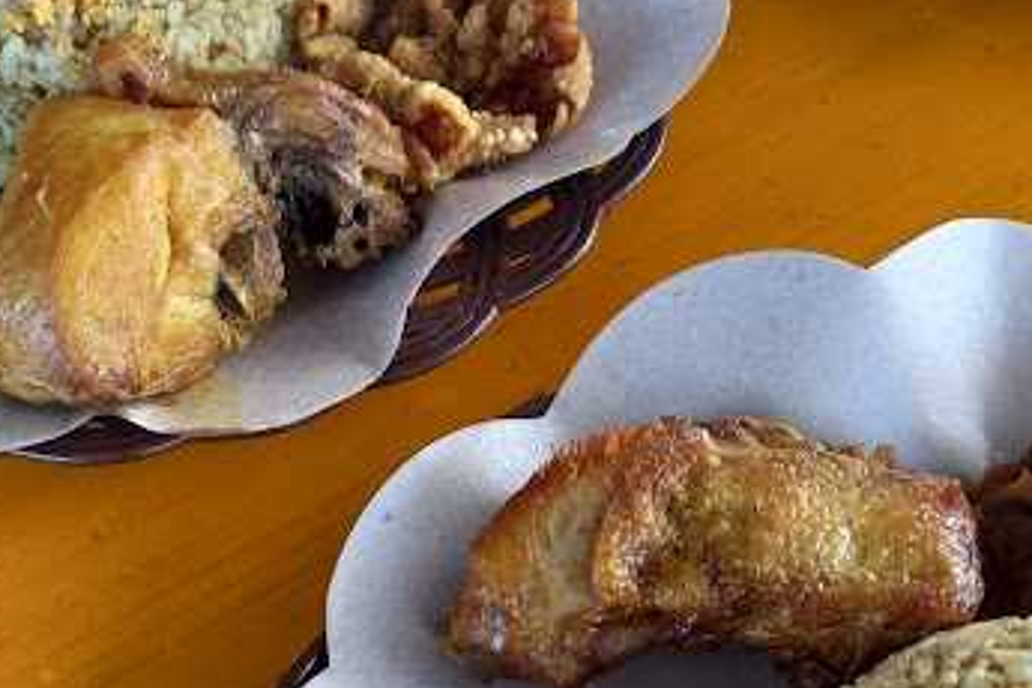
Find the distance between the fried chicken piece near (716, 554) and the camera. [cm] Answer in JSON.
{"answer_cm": 47.7}

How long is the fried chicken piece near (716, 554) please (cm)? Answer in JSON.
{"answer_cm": 8.6}

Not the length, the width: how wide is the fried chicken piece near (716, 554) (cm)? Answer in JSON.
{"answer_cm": 3.6}

